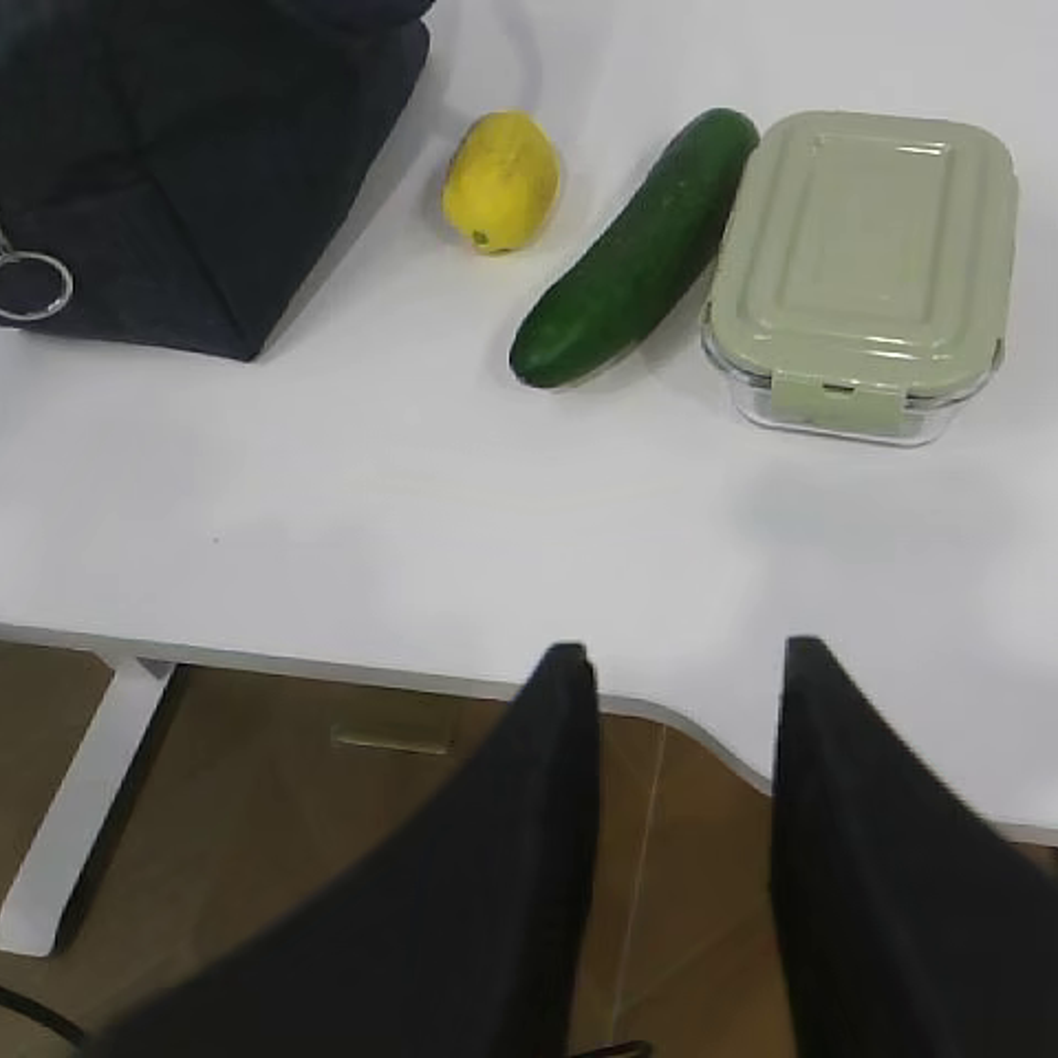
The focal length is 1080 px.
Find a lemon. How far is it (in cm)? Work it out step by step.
Pixel: (503, 170)
Endpoints: (472, 244), (533, 122)
Span in the image = sqrt((533 - 472)^2 + (244 - 122)^2) = 136 px
Real span ≈ 6.1 cm
Distance from the camera = focal length * real span / span in the image = 1080 * 6.1 / 136 = 48.4 cm
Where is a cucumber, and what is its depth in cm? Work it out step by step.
Pixel: (642, 265)
Endpoints: (608, 228), (684, 291)
Span in the image = sqrt((684 - 608)^2 + (291 - 228)^2) = 99 px
Real span ≈ 4.0 cm
Distance from the camera = focal length * real span / span in the image = 1080 * 4.0 / 99 = 43.6 cm
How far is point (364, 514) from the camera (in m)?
0.410
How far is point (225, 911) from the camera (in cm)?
109.2
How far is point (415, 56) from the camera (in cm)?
54.0
